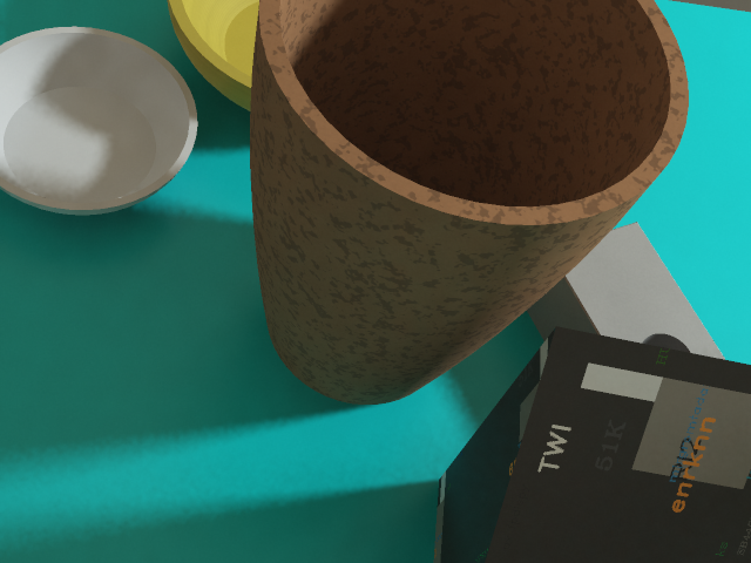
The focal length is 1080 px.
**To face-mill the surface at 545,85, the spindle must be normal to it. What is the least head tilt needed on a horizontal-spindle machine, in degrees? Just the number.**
7

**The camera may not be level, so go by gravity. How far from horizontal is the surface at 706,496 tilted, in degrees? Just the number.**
50

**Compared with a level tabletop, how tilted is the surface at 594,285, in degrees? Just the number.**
0

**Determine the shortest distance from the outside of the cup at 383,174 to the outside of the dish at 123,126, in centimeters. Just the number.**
3.8

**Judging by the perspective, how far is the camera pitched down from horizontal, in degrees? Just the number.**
57

